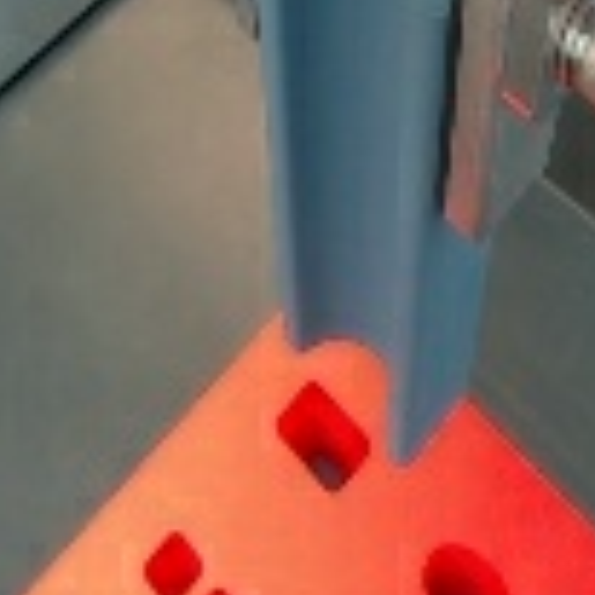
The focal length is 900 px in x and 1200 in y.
- nearest to cam (the spot at column 43, row 447|the spot at column 378, row 441): spot at column 378, row 441
- the spot at column 43, row 447 → the spot at column 181, row 147 length (inches): 5.8
- the spot at column 274, row 580 depth from viewpoint (inches): 13.4
- direct distance the spot at column 453, row 320–the spot at column 586, row 482 (inches): 10.1
- shallower of the spot at column 586, row 482 and the spot at column 285, row 176: spot at column 285, row 176
- the spot at column 181, row 147 distance from lens (inches): 19.7
- estimated depth of the spot at column 453, row 320 (inches): 6.7
